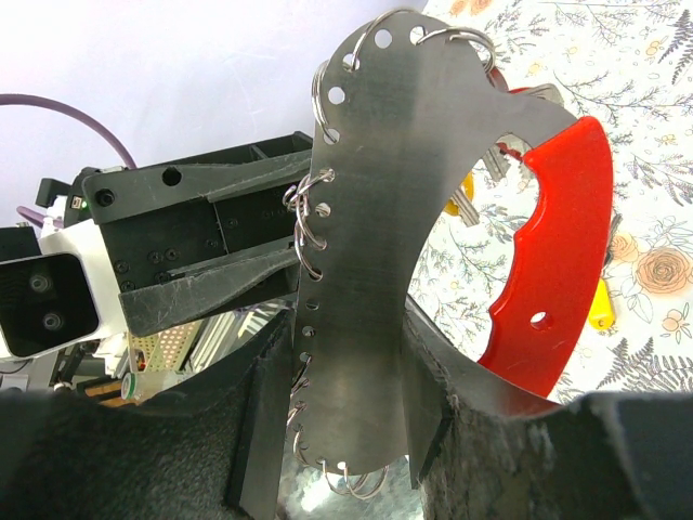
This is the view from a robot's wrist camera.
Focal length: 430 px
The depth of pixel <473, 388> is 8.3 cm.
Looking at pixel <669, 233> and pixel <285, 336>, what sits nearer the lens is pixel <285, 336>.
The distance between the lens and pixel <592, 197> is 11.3 cm.
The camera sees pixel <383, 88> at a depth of 10.7 cm.
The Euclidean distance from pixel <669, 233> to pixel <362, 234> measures 34.5 cm.
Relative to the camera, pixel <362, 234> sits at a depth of 12.1 cm.
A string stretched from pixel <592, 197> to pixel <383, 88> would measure 6.3 cm.
